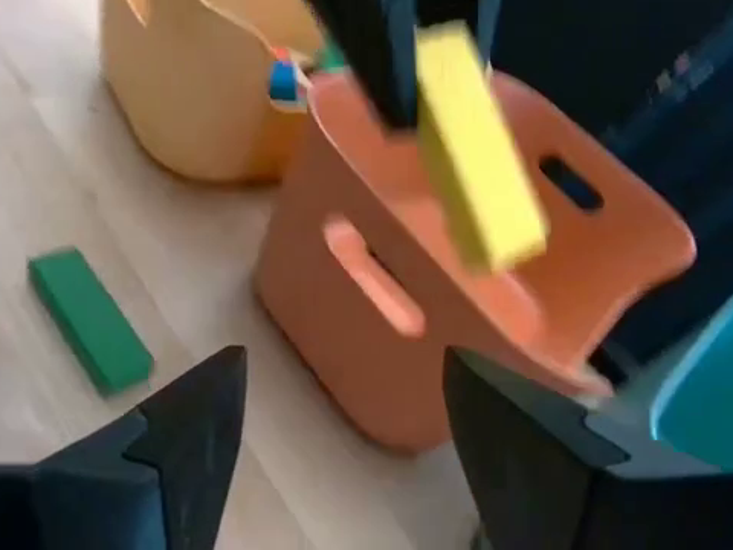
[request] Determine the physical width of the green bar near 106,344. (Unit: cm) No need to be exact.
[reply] Close to 3 centimeters.
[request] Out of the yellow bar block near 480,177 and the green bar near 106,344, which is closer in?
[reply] the yellow bar block
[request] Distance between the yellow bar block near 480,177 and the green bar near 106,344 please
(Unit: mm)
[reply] 168 millimeters
